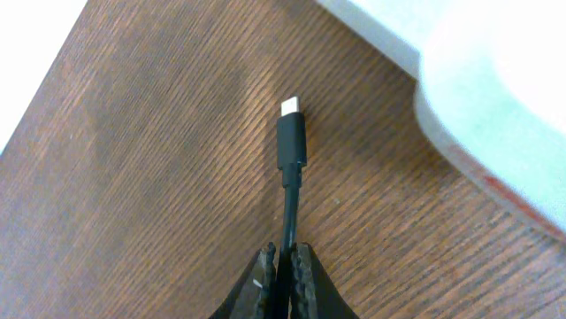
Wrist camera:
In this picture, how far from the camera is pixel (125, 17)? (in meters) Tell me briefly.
Pixel (125, 17) appears at a camera distance of 0.151 meters.
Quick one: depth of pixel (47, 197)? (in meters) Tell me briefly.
Relative to the camera, pixel (47, 197) sits at a depth of 0.170 meters.
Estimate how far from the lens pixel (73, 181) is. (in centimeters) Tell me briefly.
Pixel (73, 181) has a depth from the camera of 16.2 centimeters.
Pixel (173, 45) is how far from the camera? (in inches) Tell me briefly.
The depth of pixel (173, 45) is 5.4 inches.
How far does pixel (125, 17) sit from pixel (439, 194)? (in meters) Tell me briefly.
Straight-line distance, pixel (439, 194) to pixel (125, 17): 0.170 meters.
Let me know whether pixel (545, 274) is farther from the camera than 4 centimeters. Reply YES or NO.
YES
